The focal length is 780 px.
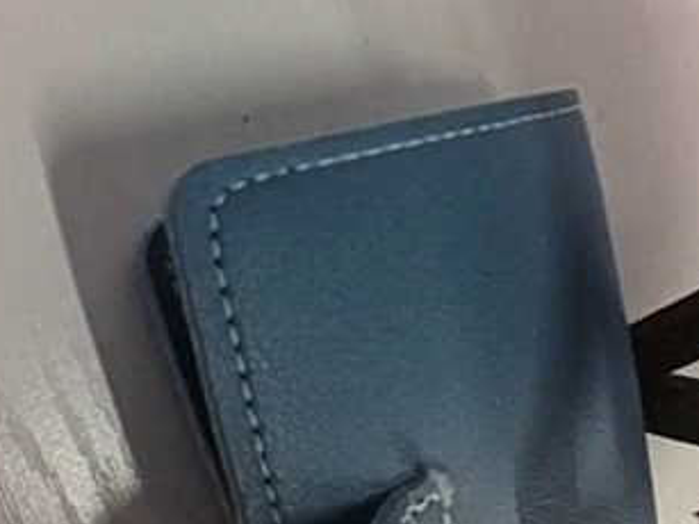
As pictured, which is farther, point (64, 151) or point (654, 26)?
point (654, 26)

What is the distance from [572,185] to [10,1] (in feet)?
0.262

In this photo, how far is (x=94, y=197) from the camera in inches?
3.53

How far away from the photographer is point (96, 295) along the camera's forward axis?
0.293ft

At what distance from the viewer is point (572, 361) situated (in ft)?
0.353

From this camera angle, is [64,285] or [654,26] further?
[654,26]

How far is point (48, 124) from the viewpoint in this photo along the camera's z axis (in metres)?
0.087

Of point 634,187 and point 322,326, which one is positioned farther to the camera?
point 634,187

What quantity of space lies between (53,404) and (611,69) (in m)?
0.126

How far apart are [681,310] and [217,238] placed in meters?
0.093

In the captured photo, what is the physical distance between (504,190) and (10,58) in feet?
0.211

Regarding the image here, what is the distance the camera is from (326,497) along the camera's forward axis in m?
0.083

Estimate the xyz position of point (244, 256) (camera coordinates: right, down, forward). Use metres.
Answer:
(-0.011, -0.001, 0.080)

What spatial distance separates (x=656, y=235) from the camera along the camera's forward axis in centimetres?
16.0

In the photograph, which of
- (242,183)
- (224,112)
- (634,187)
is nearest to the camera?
(242,183)

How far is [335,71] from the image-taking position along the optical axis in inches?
4.40

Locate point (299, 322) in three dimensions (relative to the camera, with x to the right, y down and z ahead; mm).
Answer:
(-5, 6, 83)

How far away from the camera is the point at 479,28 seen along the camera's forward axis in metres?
0.130

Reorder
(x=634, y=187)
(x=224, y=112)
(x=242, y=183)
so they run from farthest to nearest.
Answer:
(x=634, y=187), (x=224, y=112), (x=242, y=183)

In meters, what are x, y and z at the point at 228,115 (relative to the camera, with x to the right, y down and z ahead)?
(-0.016, -0.019, 0.101)

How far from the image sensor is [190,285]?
7.8cm

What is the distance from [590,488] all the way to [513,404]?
0.023m

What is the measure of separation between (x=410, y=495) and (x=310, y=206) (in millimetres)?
35
